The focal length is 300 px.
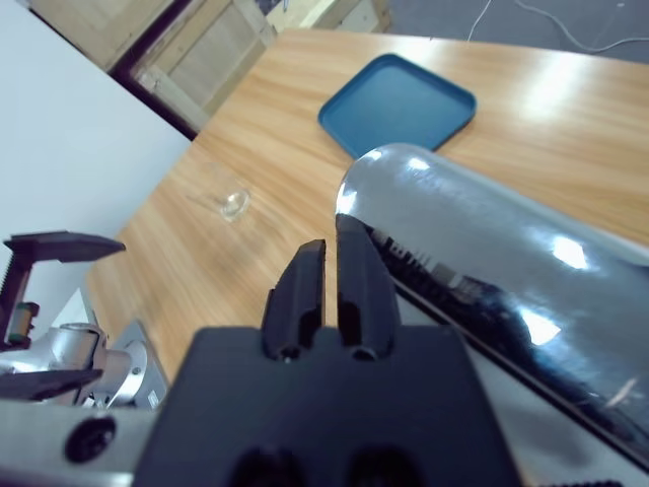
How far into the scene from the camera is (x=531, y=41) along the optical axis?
130.7cm

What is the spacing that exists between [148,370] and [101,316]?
0.252 m

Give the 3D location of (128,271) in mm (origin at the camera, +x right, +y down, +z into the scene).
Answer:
(-446, 32, 656)

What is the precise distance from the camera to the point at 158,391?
461mm

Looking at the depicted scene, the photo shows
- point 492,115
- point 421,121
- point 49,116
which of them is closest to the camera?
point 492,115

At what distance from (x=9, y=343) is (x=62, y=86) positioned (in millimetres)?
647

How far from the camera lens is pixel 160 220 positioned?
0.675 metres

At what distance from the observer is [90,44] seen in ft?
2.284

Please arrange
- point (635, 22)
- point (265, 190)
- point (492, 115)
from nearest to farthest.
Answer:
point (492, 115), point (265, 190), point (635, 22)

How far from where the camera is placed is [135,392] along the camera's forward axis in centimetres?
46.9

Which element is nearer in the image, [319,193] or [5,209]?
[319,193]

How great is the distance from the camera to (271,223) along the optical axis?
501 mm

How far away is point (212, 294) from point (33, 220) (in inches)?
20.12

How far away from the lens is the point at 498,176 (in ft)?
1.156

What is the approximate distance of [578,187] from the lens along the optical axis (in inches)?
12.10

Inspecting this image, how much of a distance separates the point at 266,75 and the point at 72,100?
1.334 feet

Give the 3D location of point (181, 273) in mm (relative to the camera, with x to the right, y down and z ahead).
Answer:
(-283, 31, 564)

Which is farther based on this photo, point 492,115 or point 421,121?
point 421,121

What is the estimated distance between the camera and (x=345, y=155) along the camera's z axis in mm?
481

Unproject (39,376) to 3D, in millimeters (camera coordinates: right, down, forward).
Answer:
(-186, 76, 185)

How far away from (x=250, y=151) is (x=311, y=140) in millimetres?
149

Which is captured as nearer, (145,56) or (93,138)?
(93,138)

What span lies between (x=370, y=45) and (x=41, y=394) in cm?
66.1
